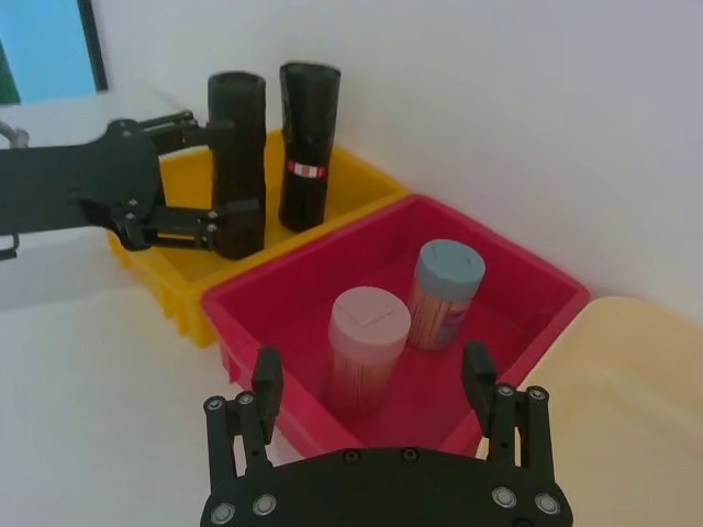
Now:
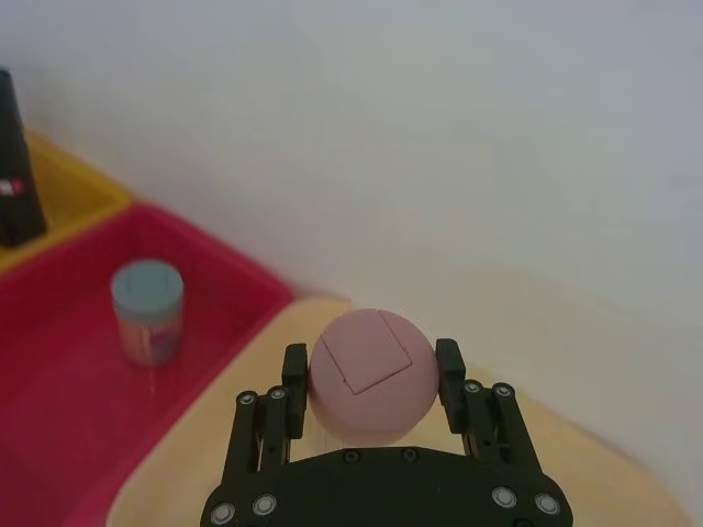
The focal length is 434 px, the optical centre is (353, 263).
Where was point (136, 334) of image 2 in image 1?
[433, 310]
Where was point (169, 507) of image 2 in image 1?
hidden
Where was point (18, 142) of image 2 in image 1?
[331, 131]
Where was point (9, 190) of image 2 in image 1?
[314, 175]
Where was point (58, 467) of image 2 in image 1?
[357, 429]
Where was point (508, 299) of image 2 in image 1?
out of view
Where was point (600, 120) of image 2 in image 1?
out of view
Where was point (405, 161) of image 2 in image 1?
out of view
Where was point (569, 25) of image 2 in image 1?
out of view
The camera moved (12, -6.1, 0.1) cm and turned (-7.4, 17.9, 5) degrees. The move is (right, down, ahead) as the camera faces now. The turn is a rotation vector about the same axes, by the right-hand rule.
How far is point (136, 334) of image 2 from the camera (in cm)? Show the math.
In image 1: (433, 310)
Lens distortion: small
Without the rotation = (433, 310) rotated by (7.4, -17.9, -5) degrees = (297, 252)
Shift in x = 297 - 136 = 161 px
Pixels from centre = 297 - 353 = -56 px
Depth = (focal length * move right - pixels from centre * move ahead) / shift = (434 * 12 - (-56) * 0.1) / 161 = (5208 - (-5.6)) / 161 = 5213.6 / 161 = 32.4 cm
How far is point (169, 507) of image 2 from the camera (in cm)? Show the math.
In image 1: hidden, so can't triangulate
Depth ≈ 29.1 cm
